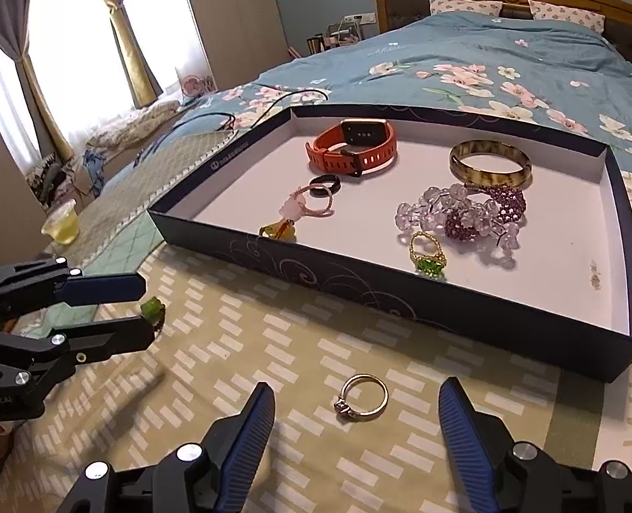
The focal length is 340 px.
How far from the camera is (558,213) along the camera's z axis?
0.561 ft

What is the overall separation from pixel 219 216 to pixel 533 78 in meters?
0.858

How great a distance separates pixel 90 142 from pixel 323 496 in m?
2.450

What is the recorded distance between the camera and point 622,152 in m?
0.355

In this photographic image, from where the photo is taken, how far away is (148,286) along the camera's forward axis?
21.7 centimetres

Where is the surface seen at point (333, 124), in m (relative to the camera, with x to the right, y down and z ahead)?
(0.014, -0.130, 0.312)

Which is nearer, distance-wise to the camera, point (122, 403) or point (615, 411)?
point (615, 411)

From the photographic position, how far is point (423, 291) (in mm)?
125

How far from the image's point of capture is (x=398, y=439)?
10.7 cm

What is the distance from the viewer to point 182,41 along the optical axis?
203.0 cm

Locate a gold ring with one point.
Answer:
(363, 398)

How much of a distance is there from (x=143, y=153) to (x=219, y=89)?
1.625 metres

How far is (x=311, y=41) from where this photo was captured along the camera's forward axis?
2108 mm

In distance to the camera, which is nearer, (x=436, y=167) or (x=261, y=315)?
(x=261, y=315)

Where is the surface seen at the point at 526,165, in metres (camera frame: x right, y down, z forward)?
(0.144, -0.070, 0.197)

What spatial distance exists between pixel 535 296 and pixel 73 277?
10.06 inches

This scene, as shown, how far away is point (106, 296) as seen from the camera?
0.179 metres

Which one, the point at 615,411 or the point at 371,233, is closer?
the point at 615,411
